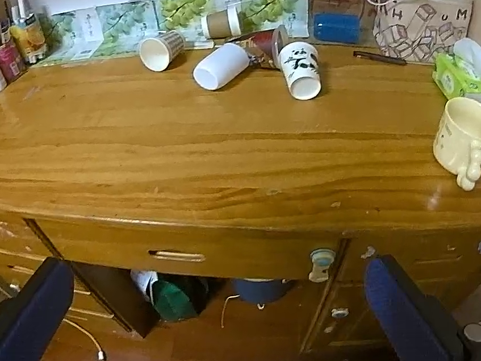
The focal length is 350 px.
1. Which is closer to the camera if you compare the striped cup near <161, 50> and the cream mug near <465, 133>?
cream mug
2. I'd like to know which is nearer the camera: the wooden desk near <215, 154> or the plain white cup near <221, 66>.
wooden desk
3. From this photo, how wide is the panda-print cup near <301, 69>, in cm? No need to be exact. Just the number.
6
4. how far away is the brown paper cup near <222, 21> from the camera in this shot
I need it in cm. No need to be exact. Just the number.
72
